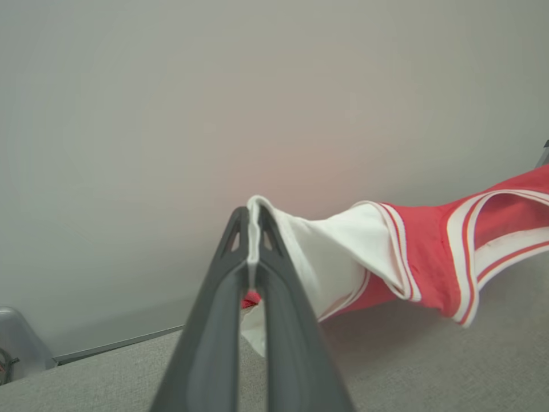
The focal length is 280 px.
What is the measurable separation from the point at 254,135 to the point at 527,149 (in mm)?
628

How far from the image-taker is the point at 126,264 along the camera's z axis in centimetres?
41.0

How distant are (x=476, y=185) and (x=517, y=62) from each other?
245mm

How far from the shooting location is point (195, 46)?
11.47 inches

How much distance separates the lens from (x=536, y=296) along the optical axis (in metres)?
0.344

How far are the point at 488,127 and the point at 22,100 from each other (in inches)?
28.49

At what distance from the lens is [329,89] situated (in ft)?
1.256

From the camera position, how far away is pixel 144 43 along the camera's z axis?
27.1cm

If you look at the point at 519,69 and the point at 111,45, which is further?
the point at 519,69

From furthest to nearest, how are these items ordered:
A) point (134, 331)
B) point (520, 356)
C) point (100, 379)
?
point (134, 331) → point (520, 356) → point (100, 379)

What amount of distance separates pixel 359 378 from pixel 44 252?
0.413m

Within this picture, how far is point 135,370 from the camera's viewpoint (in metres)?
0.250

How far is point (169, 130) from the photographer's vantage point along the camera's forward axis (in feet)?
1.079

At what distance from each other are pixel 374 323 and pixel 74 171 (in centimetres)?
37.9

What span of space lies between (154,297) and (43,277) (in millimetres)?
170

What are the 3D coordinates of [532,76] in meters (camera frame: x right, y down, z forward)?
(0.459, -0.231, 0.525)

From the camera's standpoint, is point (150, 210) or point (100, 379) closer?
point (100, 379)

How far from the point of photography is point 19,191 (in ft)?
0.975

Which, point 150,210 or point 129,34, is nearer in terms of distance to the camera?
point 129,34

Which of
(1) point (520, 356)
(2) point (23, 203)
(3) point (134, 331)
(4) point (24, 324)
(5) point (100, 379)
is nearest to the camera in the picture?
(5) point (100, 379)

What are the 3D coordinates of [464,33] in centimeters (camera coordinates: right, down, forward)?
(27.5, -25.0, 41.9)

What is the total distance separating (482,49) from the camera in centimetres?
44.8

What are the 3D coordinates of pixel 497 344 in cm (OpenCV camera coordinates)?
(20.9, 13.0, 28.4)
